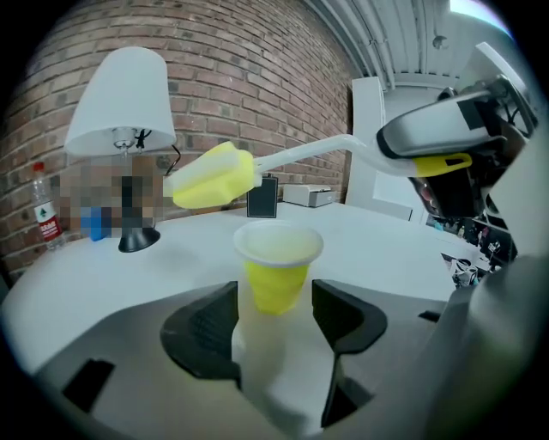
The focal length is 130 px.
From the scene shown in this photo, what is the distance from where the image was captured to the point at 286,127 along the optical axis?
547 mm

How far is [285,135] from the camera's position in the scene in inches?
21.87

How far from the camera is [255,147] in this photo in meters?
0.475

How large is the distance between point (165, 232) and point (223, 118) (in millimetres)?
396

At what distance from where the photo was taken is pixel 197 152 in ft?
1.130

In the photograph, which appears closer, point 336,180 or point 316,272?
point 316,272

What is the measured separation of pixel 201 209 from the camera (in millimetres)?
402

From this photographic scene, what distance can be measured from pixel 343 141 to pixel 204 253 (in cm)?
23.8

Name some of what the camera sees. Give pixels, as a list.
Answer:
- translucent cup (275, 259)

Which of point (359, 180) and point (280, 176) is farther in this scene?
point (359, 180)

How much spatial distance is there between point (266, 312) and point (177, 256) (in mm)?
171

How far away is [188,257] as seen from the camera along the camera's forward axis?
186 mm

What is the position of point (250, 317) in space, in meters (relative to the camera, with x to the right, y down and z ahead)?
(-0.025, 0.098, 0.108)

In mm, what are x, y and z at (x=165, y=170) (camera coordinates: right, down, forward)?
(-316, -135, 295)

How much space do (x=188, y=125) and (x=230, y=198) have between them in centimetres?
40.2

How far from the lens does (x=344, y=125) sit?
947 mm

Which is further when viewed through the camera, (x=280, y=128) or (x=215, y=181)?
(x=280, y=128)

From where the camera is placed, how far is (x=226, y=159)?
82 millimetres
